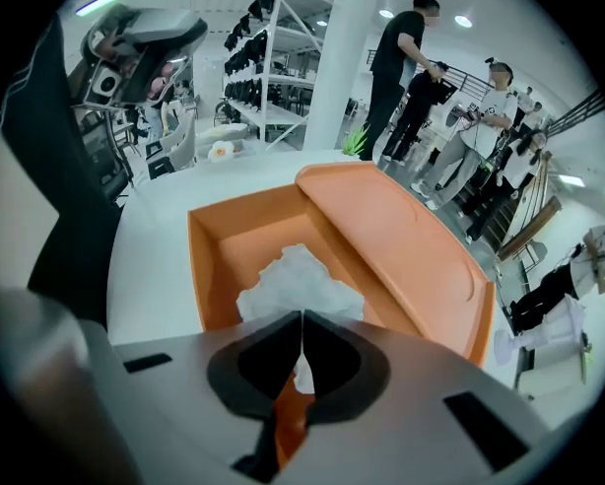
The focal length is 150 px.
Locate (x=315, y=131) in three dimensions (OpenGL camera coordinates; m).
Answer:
(0.126, 1.049, -1.203)

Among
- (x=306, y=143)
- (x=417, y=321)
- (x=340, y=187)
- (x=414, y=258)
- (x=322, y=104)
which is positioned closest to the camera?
(x=417, y=321)

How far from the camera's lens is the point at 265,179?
0.261 metres

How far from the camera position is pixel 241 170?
0.272 meters

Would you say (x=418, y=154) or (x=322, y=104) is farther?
(x=418, y=154)

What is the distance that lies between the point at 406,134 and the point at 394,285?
272.9 cm

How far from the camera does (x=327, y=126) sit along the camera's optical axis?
115.5cm

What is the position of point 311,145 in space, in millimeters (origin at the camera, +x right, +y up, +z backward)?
(94, 974, -1325)

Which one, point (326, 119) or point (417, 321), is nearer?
point (417, 321)

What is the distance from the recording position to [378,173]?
0.623 ft

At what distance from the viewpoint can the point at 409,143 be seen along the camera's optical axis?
1726 millimetres

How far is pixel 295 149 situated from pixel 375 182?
2075 millimetres

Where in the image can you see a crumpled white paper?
(299, 284)

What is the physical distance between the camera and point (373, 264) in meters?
0.108

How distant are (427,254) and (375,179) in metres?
0.116

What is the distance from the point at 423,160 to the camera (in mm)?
1829

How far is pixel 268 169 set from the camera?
0.287 meters

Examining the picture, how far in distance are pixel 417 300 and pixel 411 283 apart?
14 millimetres
